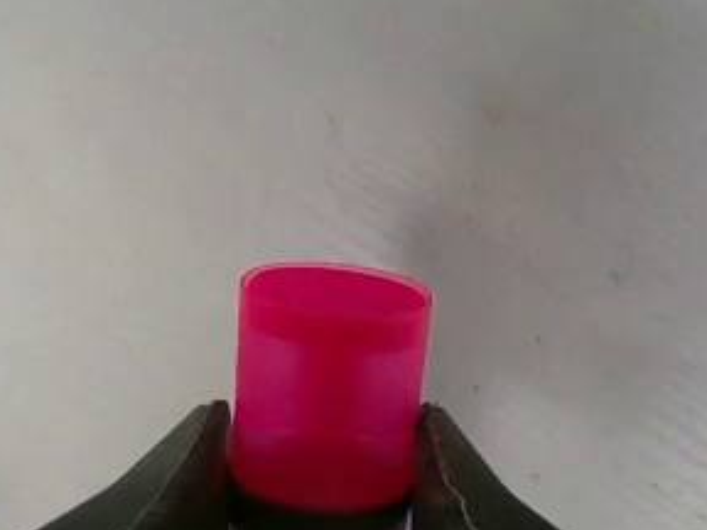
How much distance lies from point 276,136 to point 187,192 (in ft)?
0.085

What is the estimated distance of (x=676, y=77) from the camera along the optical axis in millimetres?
190

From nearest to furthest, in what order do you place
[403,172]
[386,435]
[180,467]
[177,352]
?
[180,467] < [386,435] < [403,172] < [177,352]

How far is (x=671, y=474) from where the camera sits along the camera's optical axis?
0.207 m

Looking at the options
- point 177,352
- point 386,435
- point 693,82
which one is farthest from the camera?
point 177,352

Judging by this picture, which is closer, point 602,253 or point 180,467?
point 180,467

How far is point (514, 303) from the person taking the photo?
0.209 meters

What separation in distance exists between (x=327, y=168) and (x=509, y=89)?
0.043 metres

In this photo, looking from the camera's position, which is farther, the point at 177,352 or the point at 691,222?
the point at 177,352

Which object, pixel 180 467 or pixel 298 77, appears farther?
pixel 298 77

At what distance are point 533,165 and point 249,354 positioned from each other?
9.0 cm

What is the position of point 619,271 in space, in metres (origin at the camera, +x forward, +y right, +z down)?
(0.201, 0.056, 0.001)

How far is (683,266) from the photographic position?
0.197 metres

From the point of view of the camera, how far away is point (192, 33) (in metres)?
0.217

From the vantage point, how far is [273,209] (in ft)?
0.722

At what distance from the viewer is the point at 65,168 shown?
0.233 m

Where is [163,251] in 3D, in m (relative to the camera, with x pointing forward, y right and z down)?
(0.230, -0.045, -0.003)

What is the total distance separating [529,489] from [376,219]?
7.1 cm

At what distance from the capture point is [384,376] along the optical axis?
0.134 meters

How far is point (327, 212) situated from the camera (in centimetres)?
21.7

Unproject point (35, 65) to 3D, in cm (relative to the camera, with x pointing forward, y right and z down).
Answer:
(22.9, -7.5, -4.7)

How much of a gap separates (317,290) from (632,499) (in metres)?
0.111

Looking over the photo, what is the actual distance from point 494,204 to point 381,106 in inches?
1.26
